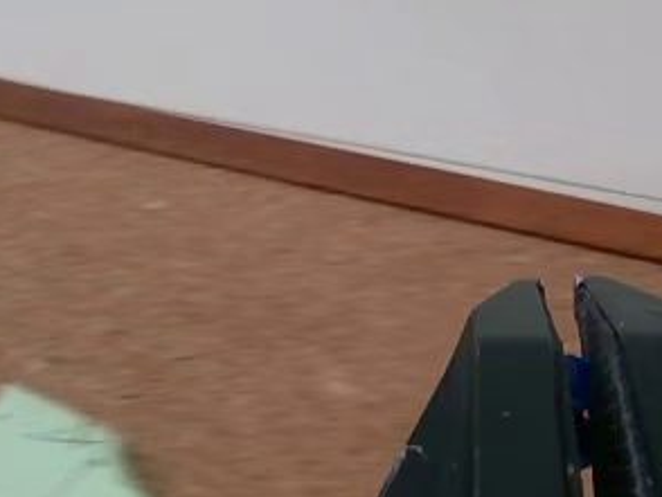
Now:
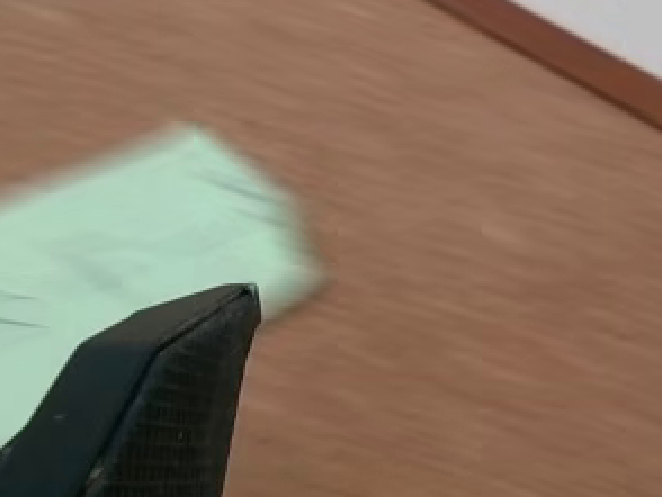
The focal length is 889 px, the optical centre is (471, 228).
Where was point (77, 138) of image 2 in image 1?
out of view
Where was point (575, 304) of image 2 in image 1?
hidden
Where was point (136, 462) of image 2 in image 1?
on the gripper
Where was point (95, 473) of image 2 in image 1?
on the gripper
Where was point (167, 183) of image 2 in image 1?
out of view
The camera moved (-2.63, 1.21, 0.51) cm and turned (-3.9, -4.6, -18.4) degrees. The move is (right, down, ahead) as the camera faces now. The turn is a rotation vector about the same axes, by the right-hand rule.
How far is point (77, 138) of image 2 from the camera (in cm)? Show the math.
Same point in image 1: out of view, so can't triangulate
Depth: about 17.8 cm
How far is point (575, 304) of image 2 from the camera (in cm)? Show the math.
Same point in image 1: hidden, so can't triangulate
Depth: about 17.6 cm
